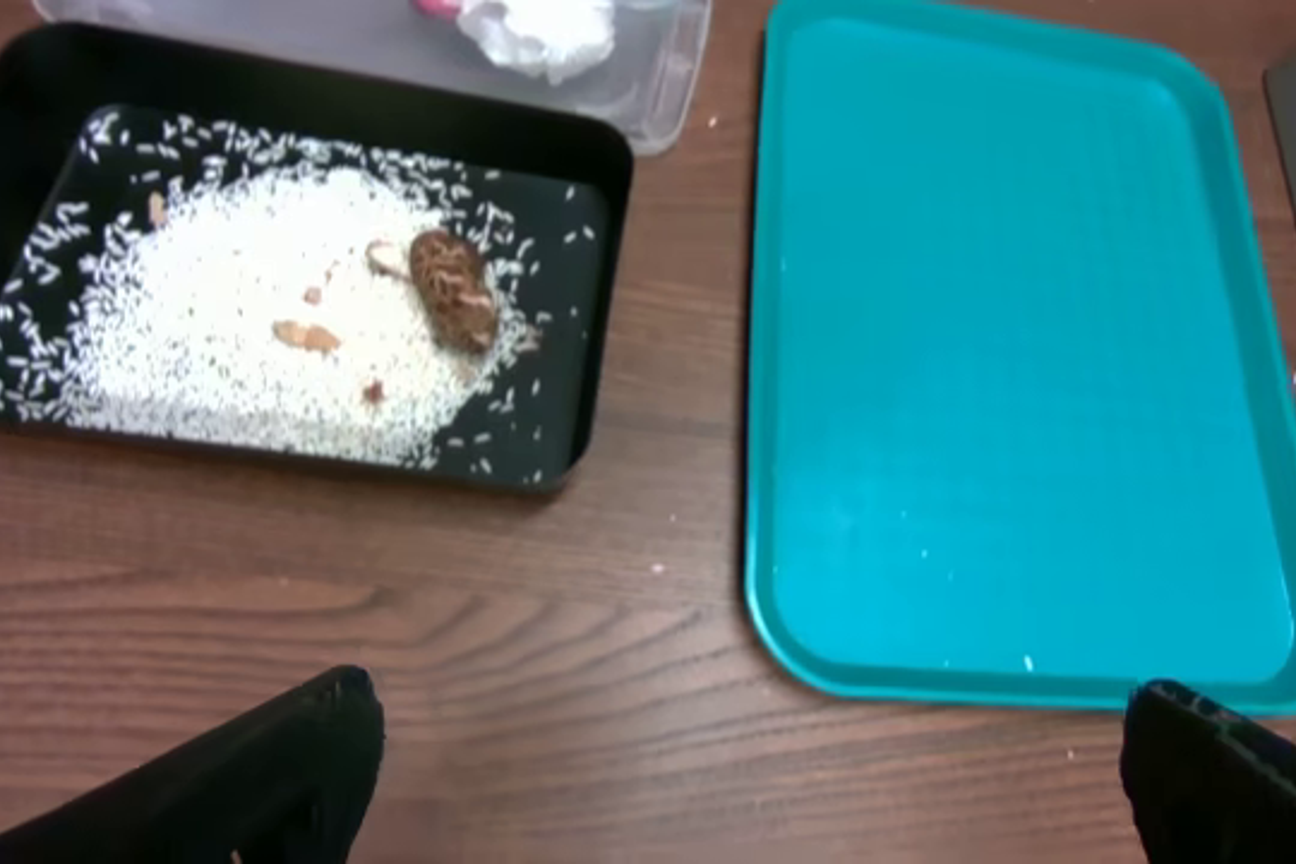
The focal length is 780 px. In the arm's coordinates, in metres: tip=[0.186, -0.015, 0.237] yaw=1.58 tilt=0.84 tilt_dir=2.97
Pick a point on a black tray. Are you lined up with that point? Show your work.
Black tray: pixel (78, 73)
Where the gripper would land, going straight down: (633, 725)
Error right in the image ~ -0.269 m
Error up in the image ~ 0.271 m
Image right, in the arm's axes = (cos(yaw), sin(yaw)) = (cos(1.58), sin(1.58)) = (-0.009, 1.000)
Image up, in the arm's axes = (-sin(yaw), cos(yaw)) = (-1.000, -0.009)
Move = error right * image right + error up * image up = -0.269 * (-0.009, 1.000) + 0.271 * (-1.000, -0.009) = (-0.269, -0.271) m
Goal = tip + move = (0.186, -0.015) + (-0.269, -0.271) = (-0.083, -0.286) m
Distance to move = sqrt((-0.269)**2 + (-0.271)**2) = 0.382 m
Lined up (within 0.02 m)? 0.382 >= 0.02, so no
